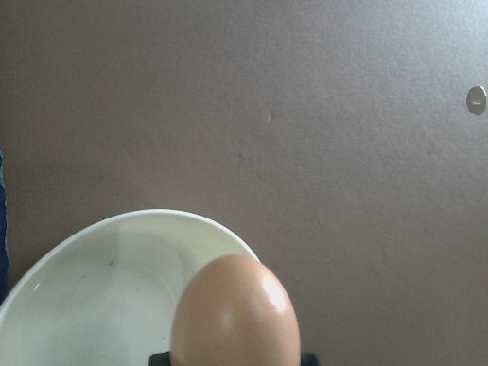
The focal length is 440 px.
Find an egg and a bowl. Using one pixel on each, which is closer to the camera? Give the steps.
Egg: at (235, 309), depth ≈ 14.2 cm
Bowl: at (78, 290), depth ≈ 19.4 cm
Comparison: 14.2 < 19.4
Closer to the camera: egg
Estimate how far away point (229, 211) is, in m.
0.231
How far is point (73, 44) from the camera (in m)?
0.197
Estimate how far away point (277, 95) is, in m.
0.245
